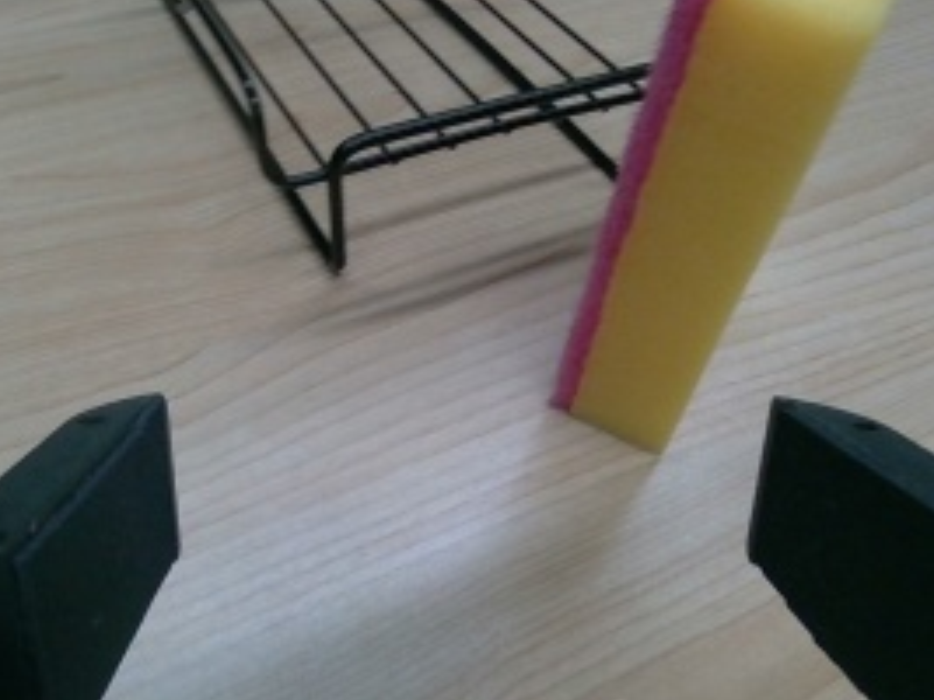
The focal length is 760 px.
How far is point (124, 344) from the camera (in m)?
0.206
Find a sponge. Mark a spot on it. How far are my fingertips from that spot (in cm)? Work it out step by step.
Where the fingertips would meet: at (456, 446), depth ~ 11.4 cm
Sponge: at (771, 36), depth ~ 11.2 cm
Ahead = object depth - fingertip depth = 11.2 - 11.4 = -0.2 cm
Right of the fingertips ~ 4.7 cm
Down from the fingertips ~ -6.1 cm
Straight-line distance = sqrt(ahead**2 + right**2 + down**2) = sqrt((-0.2)**2 + 4.7**2 + (-6.1)**2) = 7.7 cm
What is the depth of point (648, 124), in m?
0.131
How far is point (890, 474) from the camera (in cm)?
7.6
